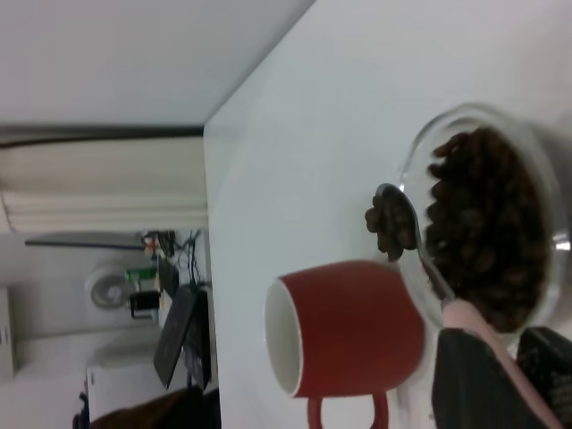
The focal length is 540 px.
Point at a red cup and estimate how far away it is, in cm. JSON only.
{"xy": [344, 323], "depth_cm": 33.5}
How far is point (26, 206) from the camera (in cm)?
86.9
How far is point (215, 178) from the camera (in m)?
0.914
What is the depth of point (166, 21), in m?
0.546
